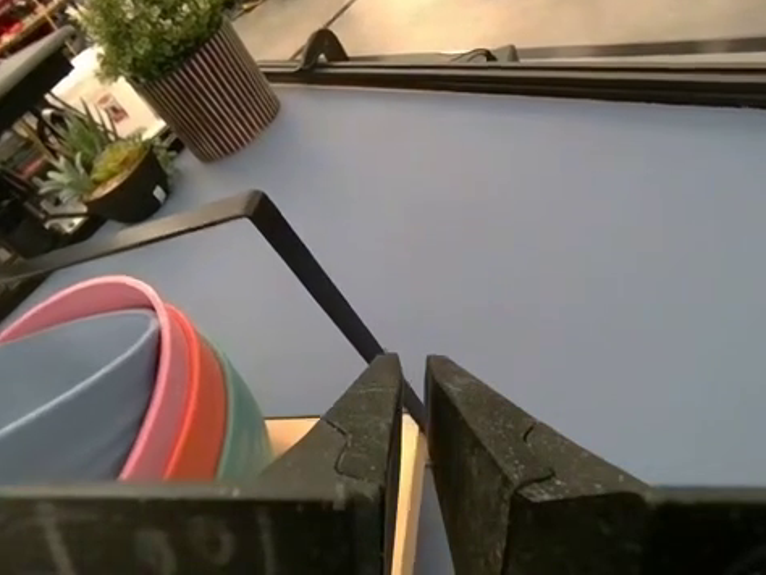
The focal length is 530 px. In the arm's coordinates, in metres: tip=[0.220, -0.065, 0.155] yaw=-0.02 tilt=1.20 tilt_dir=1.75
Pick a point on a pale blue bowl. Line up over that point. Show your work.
Pale blue bowl: at (58, 440)
Where the gripper would land: below the image
Gap right in the image ≈ -0.094 m
Gap up in the image ≈ 0.003 m
Image right, in the arm's axes = (cos(yaw), sin(yaw)) = (cos(-0.02), sin(-0.02)) = (1.000, -0.020)
Image up, in the arm's axes = (-sin(yaw), cos(yaw)) = (0.020, 1.000)
Move = gap right * image right + gap up * image up = -0.094 * (1.000, -0.020) + 0.003 * (0.020, 1.000) = (-0.094, 0.005) m
Goal = tip + move = (0.220, -0.065) + (-0.094, 0.005) = (0.126, -0.060) m
Distance to move = sqrt((-0.094)^2 + 0.005^2) = 0.094 m
Lined up before the move (within 0.02 m)? 0.094 >= 0.02, so no
